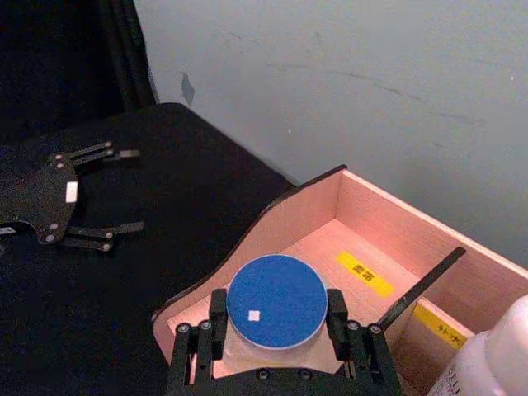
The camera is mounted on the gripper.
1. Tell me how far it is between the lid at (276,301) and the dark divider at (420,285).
9.4 cm
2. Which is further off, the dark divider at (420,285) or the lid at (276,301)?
The dark divider
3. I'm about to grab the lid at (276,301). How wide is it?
4.5 cm
